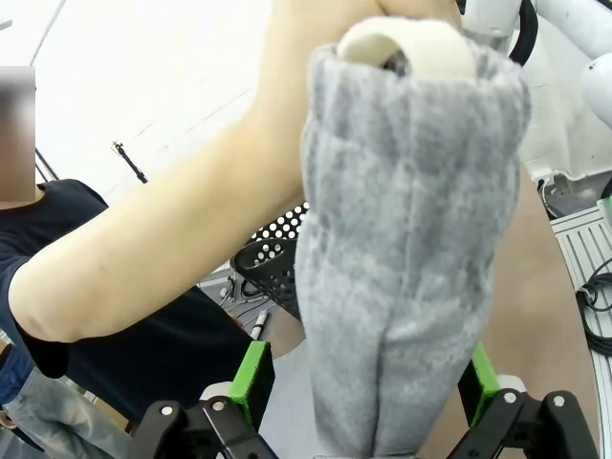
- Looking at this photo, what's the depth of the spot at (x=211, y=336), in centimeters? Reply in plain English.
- The camera is separated from the spot at (x=211, y=336) by 62.3 centimeters.
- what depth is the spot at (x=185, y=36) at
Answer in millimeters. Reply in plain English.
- The estimated depth of the spot at (x=185, y=36) from the camera is 1605 millimeters.
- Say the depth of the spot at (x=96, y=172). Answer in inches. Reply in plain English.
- Along the camera's viewing axis, the spot at (x=96, y=172) is 98.3 inches out.
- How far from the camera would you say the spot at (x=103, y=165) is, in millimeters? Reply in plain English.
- The camera is separated from the spot at (x=103, y=165) by 2419 millimeters.
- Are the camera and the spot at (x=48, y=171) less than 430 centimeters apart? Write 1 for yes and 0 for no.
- 1
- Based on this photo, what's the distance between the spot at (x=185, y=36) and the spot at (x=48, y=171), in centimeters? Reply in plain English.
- Between the spot at (x=185, y=36) and the spot at (x=48, y=171), the distance is 210.4 centimeters.
